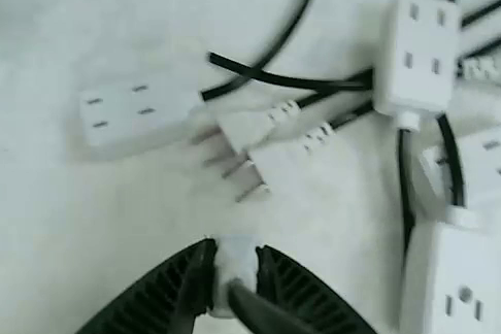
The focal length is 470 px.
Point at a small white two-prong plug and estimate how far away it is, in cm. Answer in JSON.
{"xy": [275, 162], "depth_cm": 21.2}
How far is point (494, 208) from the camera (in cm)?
21.2
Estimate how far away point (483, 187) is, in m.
0.197
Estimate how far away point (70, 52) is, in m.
0.259
